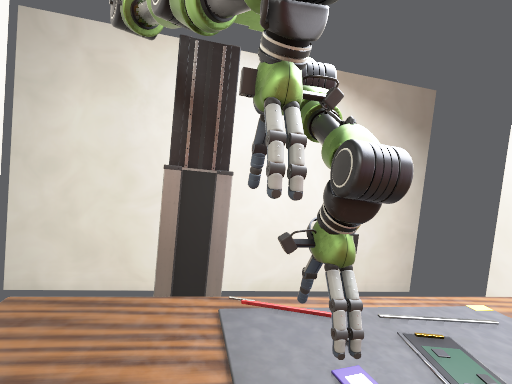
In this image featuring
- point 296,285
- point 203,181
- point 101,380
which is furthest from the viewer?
point 296,285

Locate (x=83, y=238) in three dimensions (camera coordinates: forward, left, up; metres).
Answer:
(2.477, 1.499, -0.404)

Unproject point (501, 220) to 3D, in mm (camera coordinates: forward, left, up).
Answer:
(2032, -1750, -203)

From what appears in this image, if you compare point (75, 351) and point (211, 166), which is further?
point (211, 166)

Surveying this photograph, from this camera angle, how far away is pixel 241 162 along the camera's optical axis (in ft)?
8.984

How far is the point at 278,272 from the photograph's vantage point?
9.558 feet

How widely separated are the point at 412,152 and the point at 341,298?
10.758 ft

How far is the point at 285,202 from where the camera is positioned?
2.871m

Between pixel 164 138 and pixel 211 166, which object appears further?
pixel 164 138

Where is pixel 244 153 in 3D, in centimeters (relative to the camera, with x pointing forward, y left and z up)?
(273.8, 11.0, 37.0)

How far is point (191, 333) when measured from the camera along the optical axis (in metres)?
0.709

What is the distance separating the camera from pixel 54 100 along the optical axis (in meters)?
2.347

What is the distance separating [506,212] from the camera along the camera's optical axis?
200.5 cm

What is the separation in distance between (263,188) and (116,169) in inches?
52.80

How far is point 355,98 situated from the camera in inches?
116.35

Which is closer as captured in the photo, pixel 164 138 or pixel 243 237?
pixel 164 138

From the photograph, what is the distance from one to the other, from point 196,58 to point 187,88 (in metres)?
0.108

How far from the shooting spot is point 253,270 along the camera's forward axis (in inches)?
112.24

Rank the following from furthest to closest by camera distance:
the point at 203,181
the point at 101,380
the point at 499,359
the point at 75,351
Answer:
the point at 203,181 > the point at 499,359 > the point at 75,351 > the point at 101,380

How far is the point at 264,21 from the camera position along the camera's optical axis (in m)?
0.293

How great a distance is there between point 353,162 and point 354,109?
2.911 meters

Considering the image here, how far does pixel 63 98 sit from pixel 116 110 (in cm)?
40.9

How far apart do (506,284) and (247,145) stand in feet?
7.368
